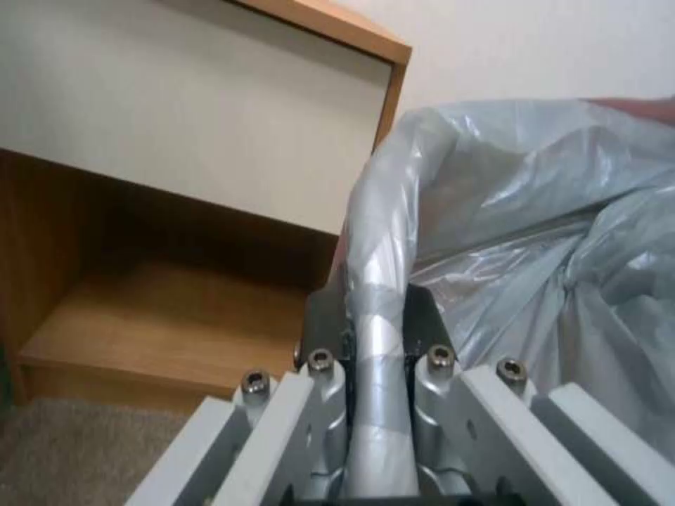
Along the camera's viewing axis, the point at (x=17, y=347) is 43.1 cm out.
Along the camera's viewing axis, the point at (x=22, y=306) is 42.8 cm out.
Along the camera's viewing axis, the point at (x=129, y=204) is 66.2 cm out.
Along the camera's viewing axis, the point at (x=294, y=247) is 73.6 cm out.
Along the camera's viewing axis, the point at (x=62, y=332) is 47.0 cm out.
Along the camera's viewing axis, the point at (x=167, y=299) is 56.5 cm out.
